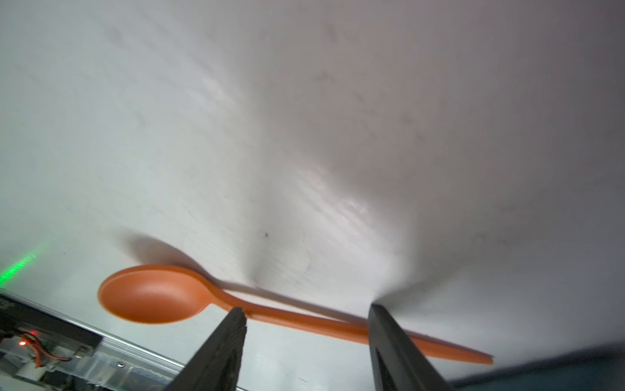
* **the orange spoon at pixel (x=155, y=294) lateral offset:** 7.3 centimetres to the left.
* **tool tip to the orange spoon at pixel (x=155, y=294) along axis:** 0.9 centimetres.
